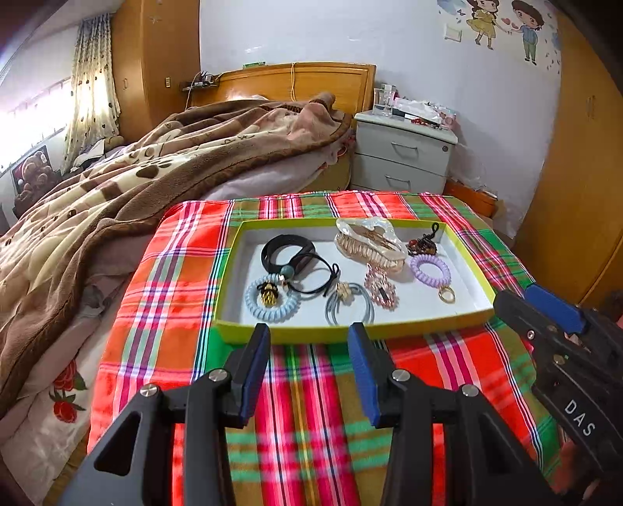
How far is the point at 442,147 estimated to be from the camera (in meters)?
0.702

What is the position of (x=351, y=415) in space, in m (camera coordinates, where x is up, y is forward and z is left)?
(-0.114, 0.157, -0.034)

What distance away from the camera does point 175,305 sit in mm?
228

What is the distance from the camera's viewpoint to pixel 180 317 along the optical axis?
21.7cm

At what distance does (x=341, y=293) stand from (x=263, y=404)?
0.124 metres

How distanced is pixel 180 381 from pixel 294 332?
11.0cm

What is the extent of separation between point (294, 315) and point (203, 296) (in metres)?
0.103

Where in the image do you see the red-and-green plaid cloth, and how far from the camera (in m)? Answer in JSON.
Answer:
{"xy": [171, 280], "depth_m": 0.252}

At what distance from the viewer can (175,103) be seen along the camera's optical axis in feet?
4.418

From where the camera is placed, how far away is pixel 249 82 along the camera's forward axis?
122.8 cm

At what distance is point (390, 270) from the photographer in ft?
0.841

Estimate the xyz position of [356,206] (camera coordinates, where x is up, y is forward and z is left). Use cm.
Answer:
(9.8, 36.9, -7.8)

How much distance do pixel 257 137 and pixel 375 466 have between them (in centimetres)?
73.9

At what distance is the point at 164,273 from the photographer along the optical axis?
257 millimetres

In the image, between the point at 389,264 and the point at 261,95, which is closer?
the point at 389,264

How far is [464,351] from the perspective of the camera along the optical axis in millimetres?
191

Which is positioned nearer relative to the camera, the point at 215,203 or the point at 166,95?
the point at 215,203

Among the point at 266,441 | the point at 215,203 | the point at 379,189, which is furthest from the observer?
the point at 379,189
